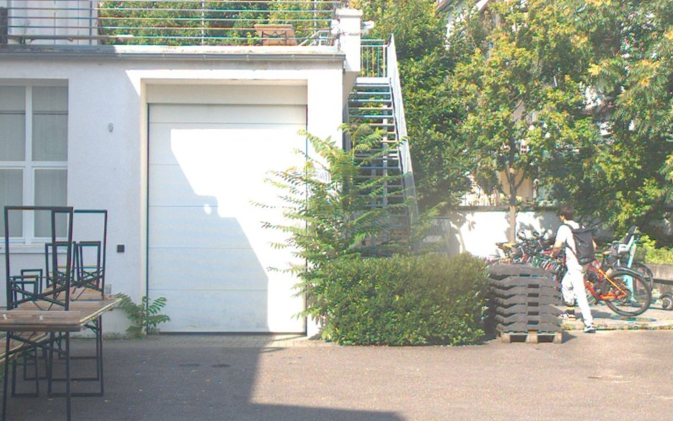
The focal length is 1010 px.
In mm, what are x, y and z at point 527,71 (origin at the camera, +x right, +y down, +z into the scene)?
(4207, -2919, 22215)

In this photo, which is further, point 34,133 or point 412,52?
point 412,52

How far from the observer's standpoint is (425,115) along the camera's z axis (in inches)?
1024

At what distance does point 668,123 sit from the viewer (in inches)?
826

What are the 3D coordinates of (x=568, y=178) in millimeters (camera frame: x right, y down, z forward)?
(5258, -698, 23015)

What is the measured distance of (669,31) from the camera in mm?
20656

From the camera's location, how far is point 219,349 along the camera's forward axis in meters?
12.3

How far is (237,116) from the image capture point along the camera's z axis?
15576 millimetres

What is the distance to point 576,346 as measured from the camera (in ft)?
42.3

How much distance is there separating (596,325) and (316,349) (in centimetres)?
470

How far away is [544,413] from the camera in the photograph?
8.28 metres

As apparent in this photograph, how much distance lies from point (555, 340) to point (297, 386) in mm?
5044

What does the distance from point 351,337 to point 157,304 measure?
381cm

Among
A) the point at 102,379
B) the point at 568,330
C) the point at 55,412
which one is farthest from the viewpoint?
the point at 568,330

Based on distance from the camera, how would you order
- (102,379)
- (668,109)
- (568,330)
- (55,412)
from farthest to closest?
1. (668,109)
2. (568,330)
3. (102,379)
4. (55,412)

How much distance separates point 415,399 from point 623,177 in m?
14.5

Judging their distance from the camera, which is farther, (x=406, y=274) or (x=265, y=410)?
(x=406, y=274)

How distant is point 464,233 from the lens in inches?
1039

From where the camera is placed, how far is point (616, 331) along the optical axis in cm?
1471

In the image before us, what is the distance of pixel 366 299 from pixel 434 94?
1395cm

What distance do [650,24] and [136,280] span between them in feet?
45.1

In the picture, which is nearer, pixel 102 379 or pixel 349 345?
pixel 102 379

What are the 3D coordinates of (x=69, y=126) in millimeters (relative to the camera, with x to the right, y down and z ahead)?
(-3868, -1156, 14659)
